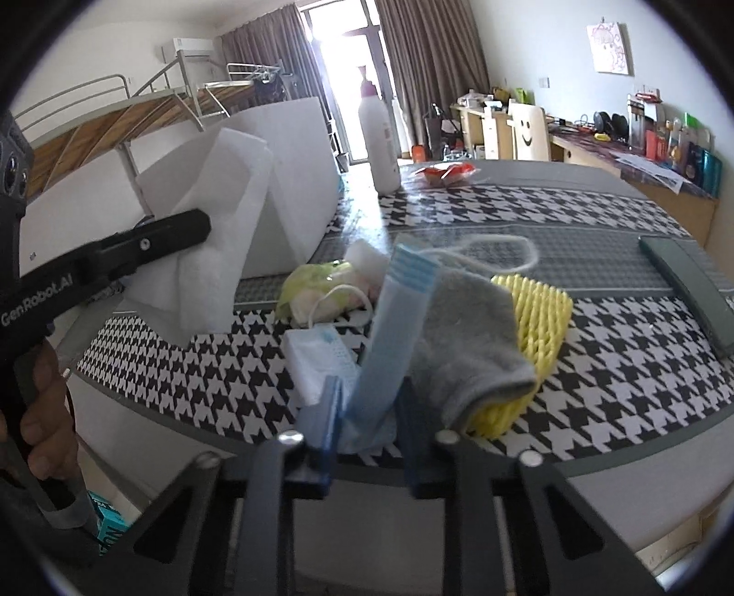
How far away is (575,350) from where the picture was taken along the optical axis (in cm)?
13.6

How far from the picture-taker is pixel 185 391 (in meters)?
0.18

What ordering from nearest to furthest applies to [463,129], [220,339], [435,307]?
[435,307] → [220,339] → [463,129]

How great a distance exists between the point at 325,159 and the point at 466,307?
26.8cm

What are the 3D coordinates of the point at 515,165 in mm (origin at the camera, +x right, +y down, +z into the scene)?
(264, -261, 401)

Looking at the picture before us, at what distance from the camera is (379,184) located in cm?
36.5

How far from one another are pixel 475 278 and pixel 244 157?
0.14m

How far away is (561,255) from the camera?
202 millimetres

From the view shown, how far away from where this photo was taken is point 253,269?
266 millimetres

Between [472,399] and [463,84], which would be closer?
[472,399]

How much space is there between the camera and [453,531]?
0.158 ft

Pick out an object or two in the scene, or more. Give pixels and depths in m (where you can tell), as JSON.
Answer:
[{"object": "pump bottle", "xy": [379, 141], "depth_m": 0.322}, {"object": "white tissue pack", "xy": [321, 362]}, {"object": "grey sock", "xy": [468, 339], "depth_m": 0.136}, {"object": "houndstooth table", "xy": [642, 348]}, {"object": "towel", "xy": [219, 238], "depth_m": 0.121}, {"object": "red packet", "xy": [445, 172], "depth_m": 0.347}]

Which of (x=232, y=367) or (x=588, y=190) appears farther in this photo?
(x=588, y=190)

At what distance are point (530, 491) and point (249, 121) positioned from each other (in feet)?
0.84

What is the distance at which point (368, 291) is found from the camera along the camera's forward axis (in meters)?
0.20

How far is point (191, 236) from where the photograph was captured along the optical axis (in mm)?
111

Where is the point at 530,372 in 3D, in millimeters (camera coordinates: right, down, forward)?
(70, 26, 104)

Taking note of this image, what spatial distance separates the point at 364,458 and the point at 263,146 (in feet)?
0.55
